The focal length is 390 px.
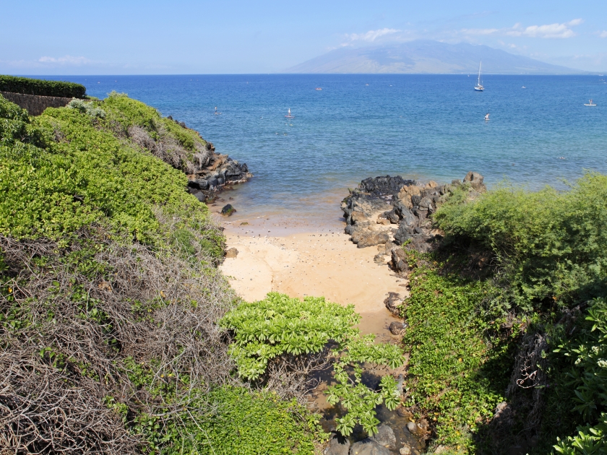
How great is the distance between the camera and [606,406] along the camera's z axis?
636 centimetres

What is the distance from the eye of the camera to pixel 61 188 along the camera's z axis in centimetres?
995

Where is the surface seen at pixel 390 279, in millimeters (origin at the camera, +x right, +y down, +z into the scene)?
(3604, 2139, 16250)

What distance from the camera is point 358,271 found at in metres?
17.0

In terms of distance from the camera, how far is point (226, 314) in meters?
9.27

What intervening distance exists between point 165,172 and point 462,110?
242 feet

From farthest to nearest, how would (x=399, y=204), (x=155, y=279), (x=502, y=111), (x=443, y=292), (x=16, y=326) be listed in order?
1. (x=502, y=111)
2. (x=399, y=204)
3. (x=443, y=292)
4. (x=155, y=279)
5. (x=16, y=326)

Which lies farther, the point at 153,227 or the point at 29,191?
the point at 153,227

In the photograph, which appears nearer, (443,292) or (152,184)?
(443,292)

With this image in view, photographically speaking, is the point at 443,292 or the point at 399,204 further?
the point at 399,204

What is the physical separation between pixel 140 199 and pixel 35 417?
27.0ft

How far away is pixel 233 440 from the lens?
7793 mm

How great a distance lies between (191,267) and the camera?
11609mm

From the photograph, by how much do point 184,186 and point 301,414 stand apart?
1443 centimetres

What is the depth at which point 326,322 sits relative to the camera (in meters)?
8.92

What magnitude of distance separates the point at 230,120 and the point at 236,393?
2302 inches

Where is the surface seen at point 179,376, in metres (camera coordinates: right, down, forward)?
(-2.62, 3.15, 8.29)

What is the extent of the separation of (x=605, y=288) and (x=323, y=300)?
21.0 feet

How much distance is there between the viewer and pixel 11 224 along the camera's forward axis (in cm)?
823

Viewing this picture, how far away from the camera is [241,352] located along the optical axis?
8727 mm

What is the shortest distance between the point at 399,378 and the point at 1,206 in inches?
419

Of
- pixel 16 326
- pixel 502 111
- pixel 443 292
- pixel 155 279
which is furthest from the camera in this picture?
pixel 502 111

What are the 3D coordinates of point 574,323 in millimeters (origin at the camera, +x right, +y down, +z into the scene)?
(5870, 2092, 8516)
